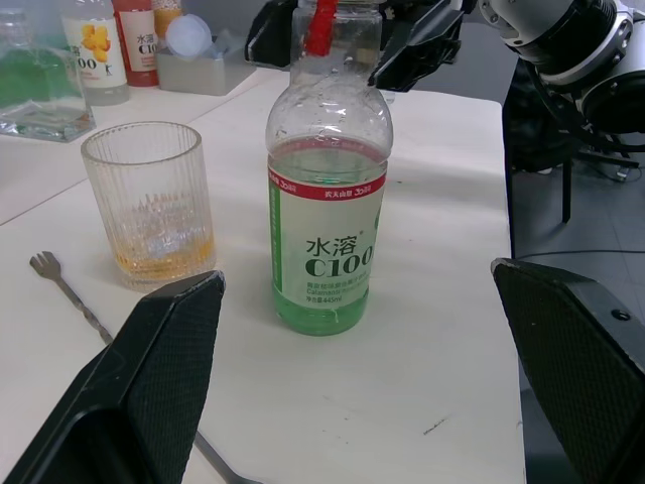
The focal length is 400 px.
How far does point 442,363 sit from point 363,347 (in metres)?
0.046

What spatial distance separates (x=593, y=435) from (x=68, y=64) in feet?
1.723

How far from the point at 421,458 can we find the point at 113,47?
57.4 centimetres

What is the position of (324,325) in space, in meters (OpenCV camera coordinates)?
(0.001, 0.050, 0.236)

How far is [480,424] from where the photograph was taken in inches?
7.79

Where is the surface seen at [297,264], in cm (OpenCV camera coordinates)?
(-1.3, 1.3, 21.4)

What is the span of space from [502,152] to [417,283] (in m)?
0.281

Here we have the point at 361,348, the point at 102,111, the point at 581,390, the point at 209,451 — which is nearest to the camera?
the point at 581,390

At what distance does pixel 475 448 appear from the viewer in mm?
187

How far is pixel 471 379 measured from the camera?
0.718 ft

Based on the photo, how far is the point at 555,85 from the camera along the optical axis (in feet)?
0.985

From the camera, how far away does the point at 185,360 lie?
74 mm

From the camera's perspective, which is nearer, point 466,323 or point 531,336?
point 531,336

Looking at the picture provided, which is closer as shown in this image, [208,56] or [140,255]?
[140,255]

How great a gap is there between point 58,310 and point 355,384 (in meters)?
0.190

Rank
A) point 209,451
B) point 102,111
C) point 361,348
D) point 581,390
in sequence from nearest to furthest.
point 581,390 < point 209,451 < point 361,348 < point 102,111

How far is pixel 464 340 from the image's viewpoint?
0.241m

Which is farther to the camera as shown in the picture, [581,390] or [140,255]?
[140,255]

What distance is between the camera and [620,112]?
0.285 metres

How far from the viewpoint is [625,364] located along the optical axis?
0.195 feet

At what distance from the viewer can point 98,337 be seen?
23.3 centimetres

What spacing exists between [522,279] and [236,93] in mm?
606

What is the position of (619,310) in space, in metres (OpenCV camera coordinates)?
(0.052, 0.012, 0.068)
